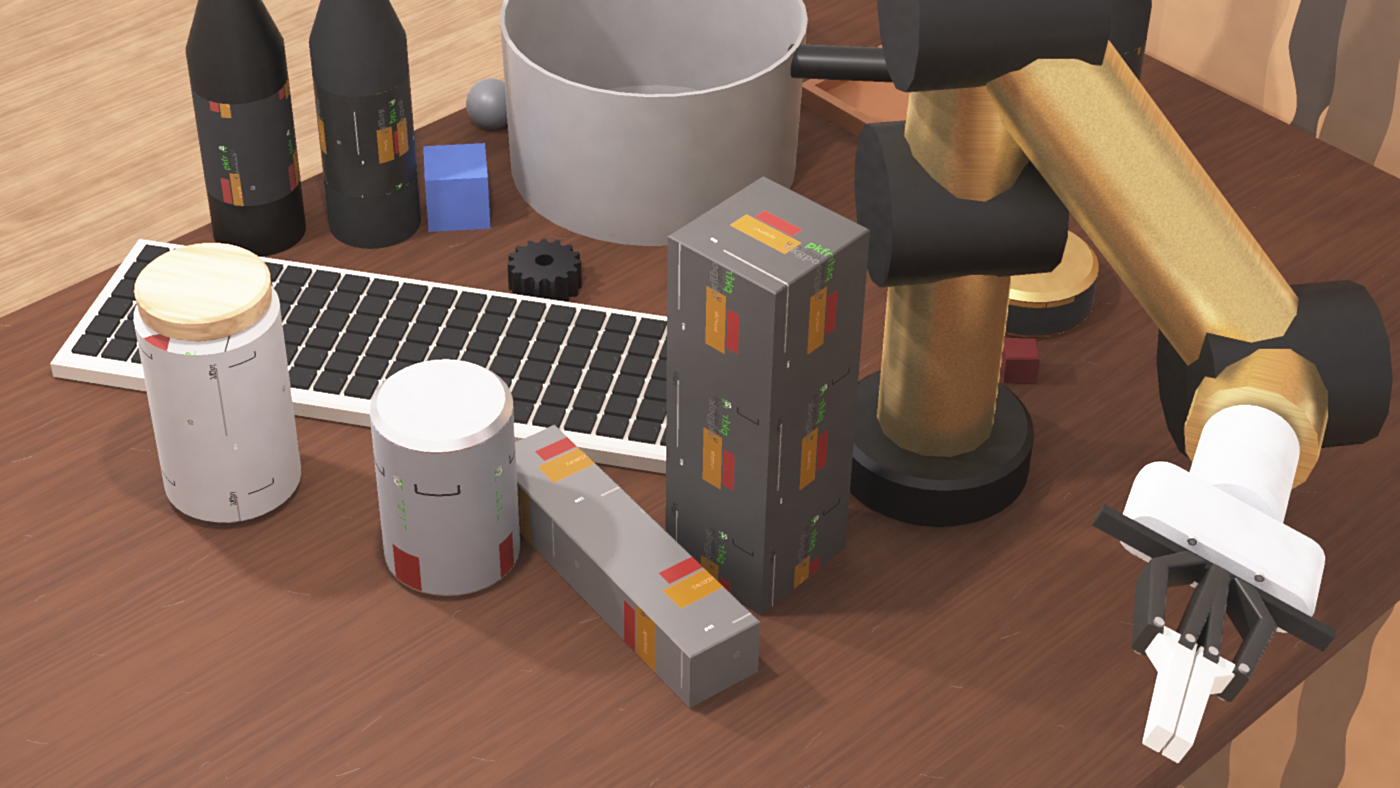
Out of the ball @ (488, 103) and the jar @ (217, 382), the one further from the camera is the ball.
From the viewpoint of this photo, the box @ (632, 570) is 1.2 m away.
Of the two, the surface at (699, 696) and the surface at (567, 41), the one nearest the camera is the surface at (699, 696).
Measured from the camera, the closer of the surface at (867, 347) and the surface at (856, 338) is the surface at (856, 338).
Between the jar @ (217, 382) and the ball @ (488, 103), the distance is 0.4 m.
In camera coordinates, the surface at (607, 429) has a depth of 1.3 m.
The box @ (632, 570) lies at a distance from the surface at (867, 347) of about 0.3 m.
